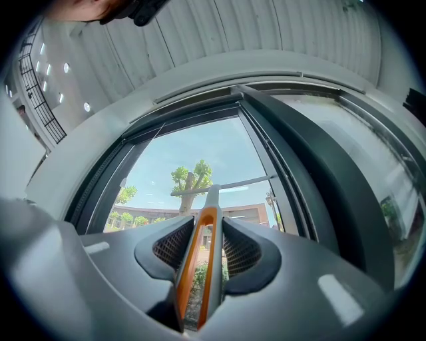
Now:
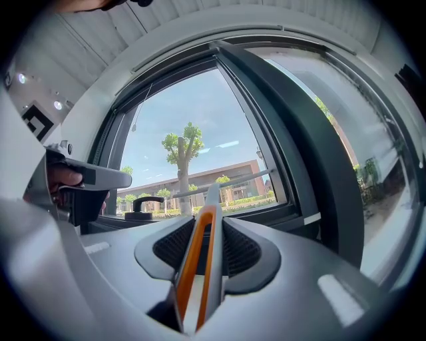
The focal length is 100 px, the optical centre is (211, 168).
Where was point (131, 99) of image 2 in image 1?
[141, 134]
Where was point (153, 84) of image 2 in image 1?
[168, 123]
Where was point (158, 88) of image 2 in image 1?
[173, 128]
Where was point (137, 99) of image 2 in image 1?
[150, 134]
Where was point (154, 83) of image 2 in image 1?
[170, 122]
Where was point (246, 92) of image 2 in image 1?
[289, 176]
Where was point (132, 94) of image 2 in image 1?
[143, 129]
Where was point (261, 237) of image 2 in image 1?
on the gripper
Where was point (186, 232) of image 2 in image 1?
on the gripper
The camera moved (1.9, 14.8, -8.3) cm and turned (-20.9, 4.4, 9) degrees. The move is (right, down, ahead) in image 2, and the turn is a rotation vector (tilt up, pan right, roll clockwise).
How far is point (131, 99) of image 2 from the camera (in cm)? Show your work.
Match in image 1: (141, 134)
Lens distortion: too large to triangulate
Estimated depth ≈ 48.6 cm
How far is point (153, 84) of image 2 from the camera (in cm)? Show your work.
Match in image 1: (168, 123)
Lens distortion: too large to triangulate
Estimated depth ≈ 44.4 cm
